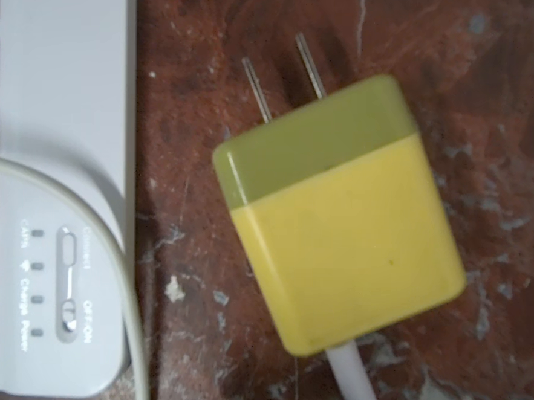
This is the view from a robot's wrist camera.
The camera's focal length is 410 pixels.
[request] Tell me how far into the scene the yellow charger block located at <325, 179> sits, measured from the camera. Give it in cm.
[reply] Its depth is about 8.5 cm.
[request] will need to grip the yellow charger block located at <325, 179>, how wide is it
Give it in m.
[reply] That'd be about 0.041 m.
